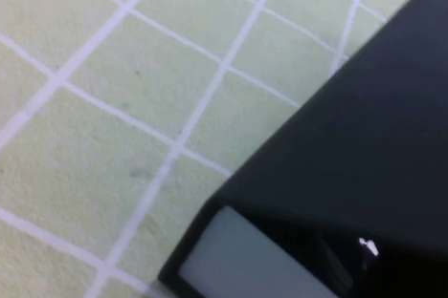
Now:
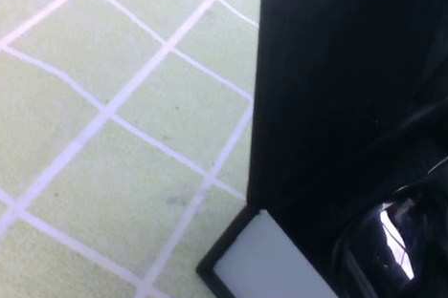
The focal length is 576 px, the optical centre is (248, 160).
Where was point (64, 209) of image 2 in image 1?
[11, 187]
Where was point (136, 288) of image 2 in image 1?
[96, 270]
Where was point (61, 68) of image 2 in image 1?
[4, 33]
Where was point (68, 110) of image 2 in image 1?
[13, 78]
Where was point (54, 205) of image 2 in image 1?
out of view
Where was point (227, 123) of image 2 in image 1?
[194, 88]
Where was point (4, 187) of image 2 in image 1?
out of view
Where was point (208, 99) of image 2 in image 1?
[172, 63]
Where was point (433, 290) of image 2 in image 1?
on the gripper
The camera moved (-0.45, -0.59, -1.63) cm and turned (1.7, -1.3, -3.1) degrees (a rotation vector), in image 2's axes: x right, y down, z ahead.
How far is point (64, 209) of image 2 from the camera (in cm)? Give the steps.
Same point in image 1: (11, 187)
Lens distortion: small
With the camera's turn undone = (11, 187) rotated by (-1.7, 1.3, 3.1) degrees = (24, 191)
Disparity in x = 24 − 64 = -40 px
Pixels from centre = 24 − 248 = -224 px
Depth = (focal length × move right − pixels from centre × move ahead) / disparity = (576 × (-0.45) − (-224) × (-1.63)) / (-40) = (-259.2 − 365.12) / (-40) = -624.32 / (-40) = 15.6 cm
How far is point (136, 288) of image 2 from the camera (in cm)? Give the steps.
Same point in image 1: (96, 270)
Lens distortion: small
With the camera's turn undone = (96, 270) rotated by (-1.7, 1.3, 3.1) degrees = (103, 279)
Disparity in x = 103 − 136 = -33 px
Pixels from centre = 103 − 248 = -145 px
Depth = (focal length × move right − pixels from centre × move ahead) / disparity = (576 × (-0.45) − (-145) × (-1.63)) / (-33) = (-259.2 − 236.35) / (-33) = -495.55 / (-33) = 15.0 cm
